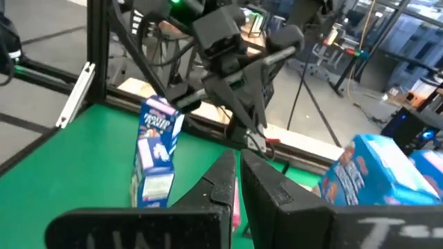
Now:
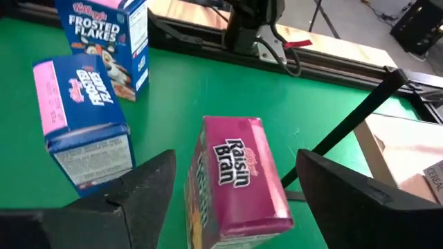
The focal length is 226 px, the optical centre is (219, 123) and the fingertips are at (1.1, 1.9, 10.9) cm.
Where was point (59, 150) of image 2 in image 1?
[148, 175]
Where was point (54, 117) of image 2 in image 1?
[148, 162]
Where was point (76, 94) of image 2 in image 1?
[156, 154]
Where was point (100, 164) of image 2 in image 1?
[157, 187]
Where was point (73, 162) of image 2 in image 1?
[149, 182]
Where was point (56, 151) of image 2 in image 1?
[148, 174]
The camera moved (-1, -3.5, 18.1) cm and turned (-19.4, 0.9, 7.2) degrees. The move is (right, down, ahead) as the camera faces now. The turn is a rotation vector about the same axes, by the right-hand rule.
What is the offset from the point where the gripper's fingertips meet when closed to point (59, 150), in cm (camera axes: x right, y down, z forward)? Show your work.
In image 1: (148, 175)
Lens distortion: small
Corrected for the turn = (148, 175) rotated by (19.4, -0.9, -7.2) degrees = (148, 106)
Parallax in x = 148 − 59 = 89 px
Pixels from centre = 148 − 219 = -71 px
Depth = (focal length × move right − pixels from centre × move ahead) / parallax = (226 × (-1) − (-71) × 18.1) / 89 = (-226 − (-1285.1)) / 89 = 1059.1 / 89 = 11.9 cm
Right of the camera = (x − centre x) × depth / focal length = (59 − 219) × 11.9 / 226 = -8.4 cm
Down from the camera = (y − centre y) × depth / focal length = (150 − 123) × 11.9 / 226 = 1.4 cm
From the fingertips = (right, down, depth) − fingertips = (-8.4, 1.4, 11.9) − (1.1, 1.9, 10.9) = (-9.5, -0.5, 1.0) cm
Between the fingers? no
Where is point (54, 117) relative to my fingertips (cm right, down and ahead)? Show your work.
In image 1: (148, 162)
Lens distortion: small
Corrected for the turn = (148, 162) rotated by (19.4, -0.9, -7.2) degrees = (145, 94)
Parallax in x = 145 − 54 = 91 px
Pixels from centre = 145 − 219 = -74 px
Depth = (focal length × move right − pixels from centre × move ahead) / parallax = (226 × (-1) − (-74) × 18.1) / 91 = (-226 − (-1339.4)) / 91 = 1113.4 / 91 = 12.2 cm
Right of the camera = (x − centre x) × depth / focal length = (54 − 219) × 12.2 / 226 = -8.9 cm
Down from the camera = (y − centre y) × depth / focal length = (117 − 123) × 12.2 / 226 = -0.3 cm
From the fingertips = (right, down, depth) − fingertips = (-8.9, -0.3, 12.2) − (1.1, 1.9, 10.9) = (-10.0, -2.2, 1.3) cm
Between the fingers? no
